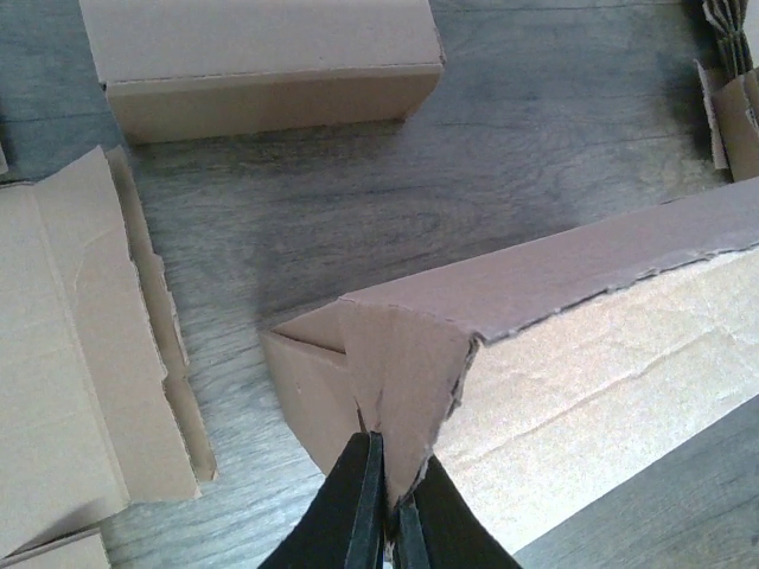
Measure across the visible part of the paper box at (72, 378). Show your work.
Real span ≈ 17.9 cm
Edges: (22, 185), (108, 514)
Span in pixels = √((108 - 22)² + (514 - 185)²) = 340 px
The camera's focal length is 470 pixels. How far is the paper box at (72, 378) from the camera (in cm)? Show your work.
Depth = focal length · real span / span in pixels = 470 · 17.9 / 340 = 24.7 cm
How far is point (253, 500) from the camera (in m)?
0.269
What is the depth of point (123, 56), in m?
0.213
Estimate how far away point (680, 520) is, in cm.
37.7
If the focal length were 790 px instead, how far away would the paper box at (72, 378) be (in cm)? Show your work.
Depth = focal length · real span / span in pixels = 790 · 17.9 / 340 = 41.6 cm
